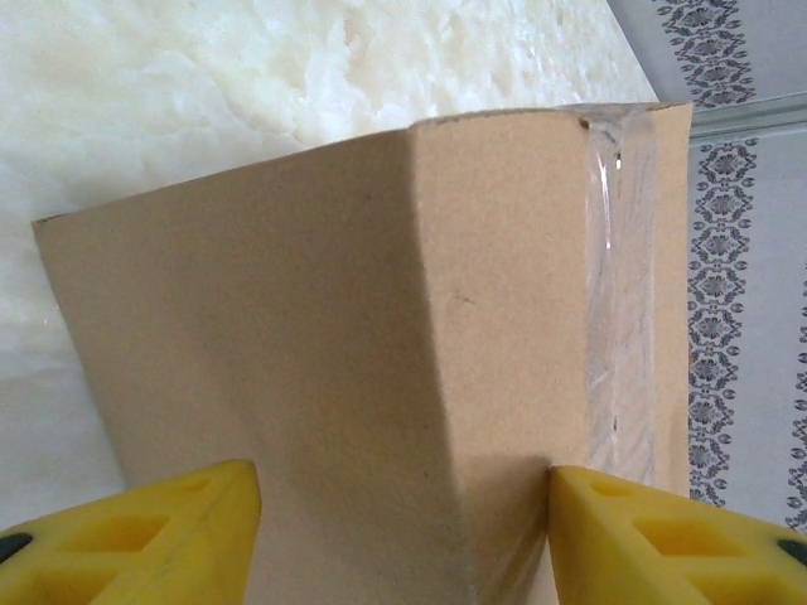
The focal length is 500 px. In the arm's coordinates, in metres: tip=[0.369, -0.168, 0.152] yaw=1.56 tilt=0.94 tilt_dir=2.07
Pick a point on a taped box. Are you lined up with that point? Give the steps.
Taped box: at (412, 318)
Going straight down, the gripper lands at: (399, 487)
Offset right in the image ≈ -0.020 m, after correcting for the viewing angle (in raw pixels, the point is right of the landing spot)
Offset up in the image ≈ 0.035 m
Image right, in the arm's axes = (cos(yaw), sin(yaw)) = (cos(1.56), sin(1.56)) = (0.011, 1.000)
Image up, in the arm's axes = (-sin(yaw), cos(yaw)) = (-1.000, 0.011)
Move = offset right × image right + offset up × image up = -0.020 × (0.011, 1.000) + 0.035 × (-1.000, 0.011) = (-0.035, -0.020) m
New position = tip + move = (0.369, -0.168) + (-0.035, -0.020) = (0.334, -0.188) m
Length of the move = √((-0.035)² + (-0.020)²) = 0.040 m
Lined up (within 0.02 m)? 0.040 ≥ 0.02, so no
